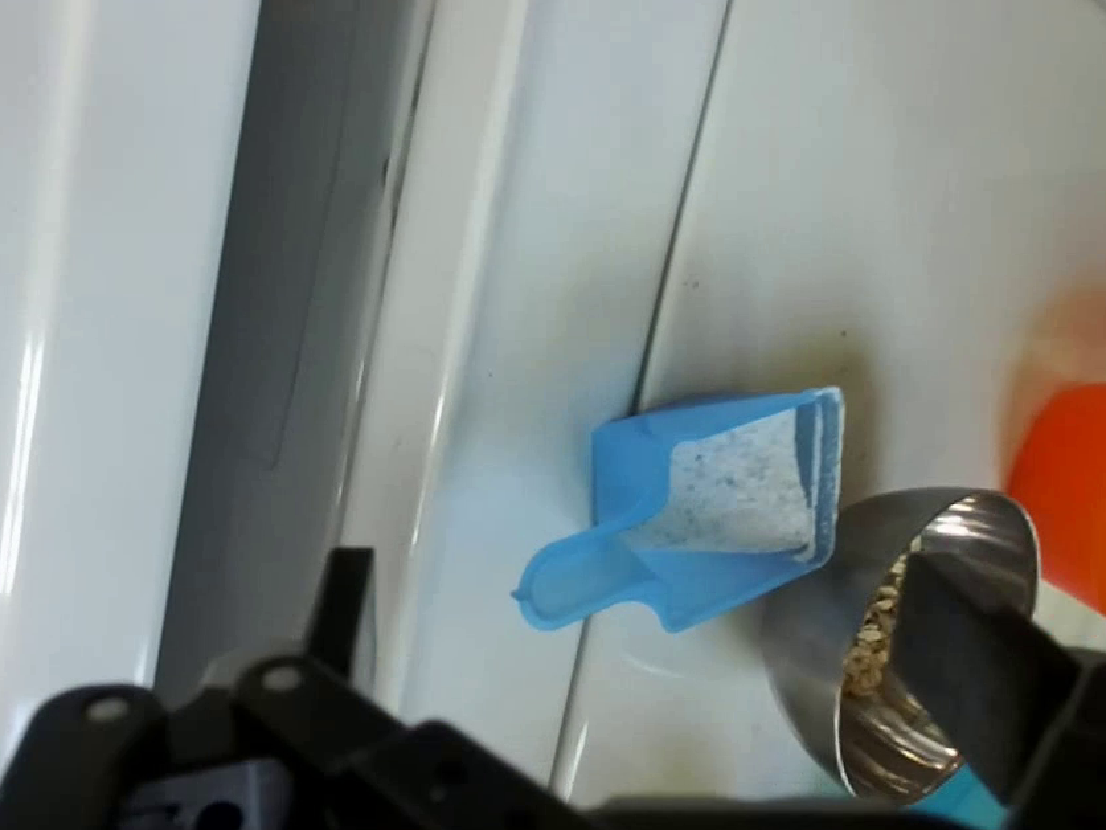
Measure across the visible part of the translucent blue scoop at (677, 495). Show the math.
True size ≈ 6.6 cm
Edge pixels: (670, 407), (689, 626)
Size in the image = √((689 − 670)² + (626 − 407)²) = 220 px
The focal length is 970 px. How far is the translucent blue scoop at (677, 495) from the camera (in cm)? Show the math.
Depth = focal length × true size / size in the image = 970 × 6.6 / 220 = 29.1 cm
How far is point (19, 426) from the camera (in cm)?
20.9
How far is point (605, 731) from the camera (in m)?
0.350
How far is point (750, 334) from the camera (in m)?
0.339
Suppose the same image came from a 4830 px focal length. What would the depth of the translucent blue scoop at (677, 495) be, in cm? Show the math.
Depth = focal length × true size / size in the image = 4830 × 6.6 / 220 = 144.9 cm
